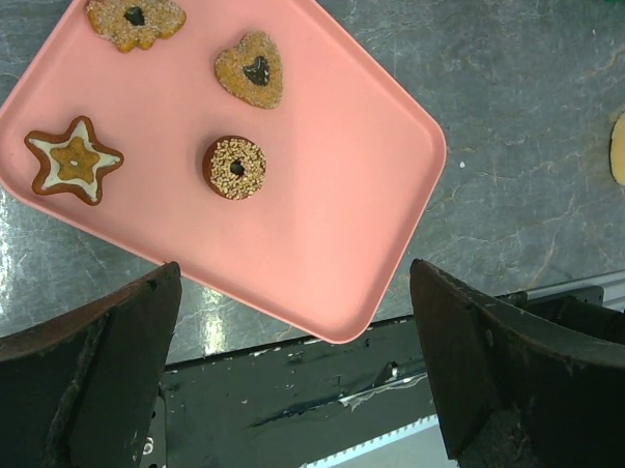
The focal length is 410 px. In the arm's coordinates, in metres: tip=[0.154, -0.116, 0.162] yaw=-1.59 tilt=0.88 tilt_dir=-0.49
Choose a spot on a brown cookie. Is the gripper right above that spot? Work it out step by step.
Brown cookie: at (248, 69)
Going straight down, the gripper lands at: (188, 227)
Gap right in the picture ≈ 0.041 m
Gap up in the picture ≈ 0.109 m
Picture right, in the arm's axes = (cos(yaw), sin(yaw)) = (cos(-1.59), sin(-1.59)) = (-0.019, -1.000)
Picture up, in the arm's axes = (-sin(yaw), cos(yaw)) = (1.000, -0.019)
Move = gap right × picture right + gap up × picture up = 0.041 × (-0.019, -1.000) + 0.109 × (1.000, -0.019) = (0.108, -0.043) m
New position = tip + move = (0.154, -0.116) + (0.108, -0.043) = (0.262, -0.159) m
Length of the move = √(0.108² + (-0.043)²) = 0.116 m
Lined up (within 0.02 m)? 0.116 ≥ 0.02, so no
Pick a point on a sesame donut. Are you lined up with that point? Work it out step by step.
Sesame donut: at (234, 162)
Going straight down, the gripper lands at: (188, 227)
Gap right in the picture ≈ 0.030 m
Gap up in the picture ≈ 0.046 m
Picture right, in the arm's axes = (cos(yaw), sin(yaw)) = (cos(-1.59), sin(-1.59)) = (-0.019, -1.000)
Picture up, in the arm's axes = (-sin(yaw), cos(yaw)) = (1.000, -0.019)
Move = gap right × picture right + gap up × picture up = 0.030 × (-0.019, -1.000) + 0.046 × (1.000, -0.019) = (0.045, -0.031) m
New position = tip + move = (0.154, -0.116) + (0.045, -0.031) = (0.199, -0.147) m
Length of the move = √(0.045² + (-0.031)²) = 0.055 m
Lined up (within 0.02 m)? 0.055 ≥ 0.02, so no
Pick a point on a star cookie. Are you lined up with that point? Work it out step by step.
Star cookie: at (76, 163)
Going straight down, the gripper lands at: (188, 227)
Gap right in the picture ≈ -0.068 m
Gap up in the picture ≈ 0.043 m
Picture right, in the arm's axes = (cos(yaw), sin(yaw)) = (cos(-1.59), sin(-1.59)) = (-0.019, -1.000)
Picture up, in the arm's axes = (-sin(yaw), cos(yaw)) = (1.000, -0.019)
Move = gap right × picture right + gap up × picture up = -0.068 × (-0.019, -1.000) + 0.043 × (1.000, -0.019) = (0.044, 0.067) m
New position = tip + move = (0.154, -0.116) + (0.044, 0.067) = (0.198, -0.049) m
Length of the move = √(0.044² + 0.067²) = 0.080 m
Lined up (within 0.02 m)? 0.080 ≥ 0.02, so no
